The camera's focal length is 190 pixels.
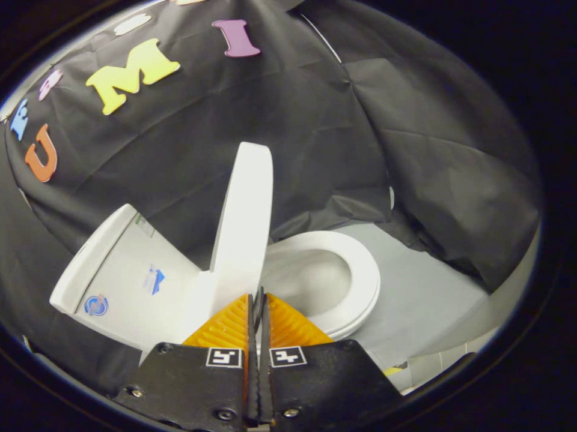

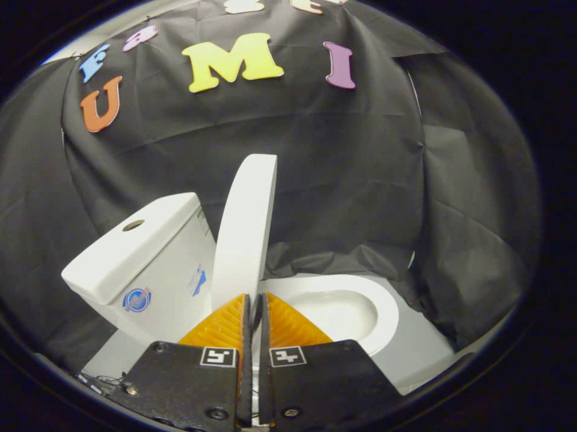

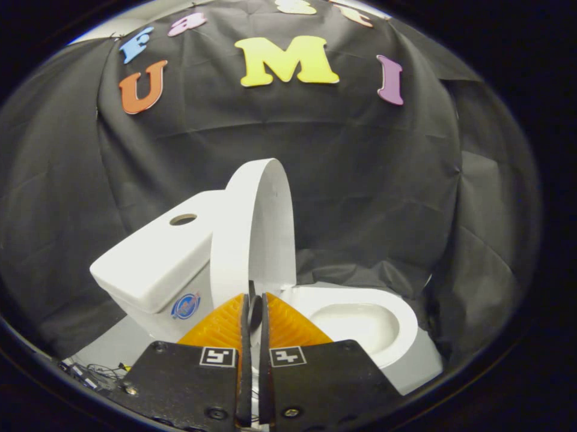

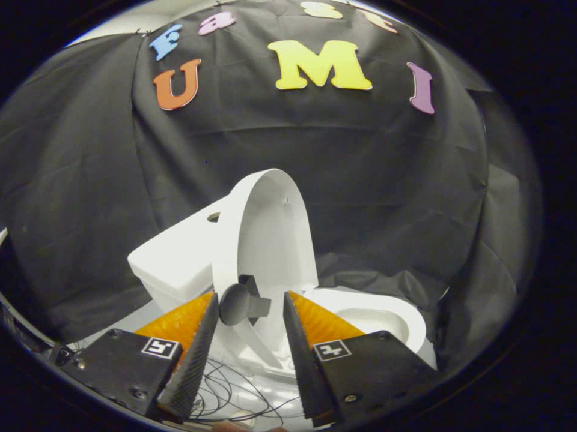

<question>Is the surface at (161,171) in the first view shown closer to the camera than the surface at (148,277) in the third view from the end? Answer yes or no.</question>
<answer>no</answer>
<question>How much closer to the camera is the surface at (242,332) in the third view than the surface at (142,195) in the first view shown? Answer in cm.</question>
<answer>63 centimetres</answer>
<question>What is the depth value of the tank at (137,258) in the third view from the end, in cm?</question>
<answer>20 centimetres</answer>
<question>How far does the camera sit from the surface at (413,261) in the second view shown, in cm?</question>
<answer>96 centimetres</answer>
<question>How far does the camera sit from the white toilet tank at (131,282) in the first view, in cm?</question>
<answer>28 centimetres</answer>
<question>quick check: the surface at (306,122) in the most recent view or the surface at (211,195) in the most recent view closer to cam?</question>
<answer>the surface at (306,122) in the most recent view</answer>
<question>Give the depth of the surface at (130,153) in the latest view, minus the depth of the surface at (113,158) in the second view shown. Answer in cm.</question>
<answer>10 centimetres</answer>
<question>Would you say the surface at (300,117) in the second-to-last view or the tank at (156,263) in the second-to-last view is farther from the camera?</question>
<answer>the surface at (300,117) in the second-to-last view</answer>
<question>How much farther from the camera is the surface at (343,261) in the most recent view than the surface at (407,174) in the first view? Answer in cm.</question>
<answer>39 centimetres</answer>
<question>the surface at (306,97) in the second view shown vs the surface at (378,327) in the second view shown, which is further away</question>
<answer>the surface at (306,97) in the second view shown</answer>
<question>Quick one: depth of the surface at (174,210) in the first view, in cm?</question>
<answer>84 centimetres</answer>
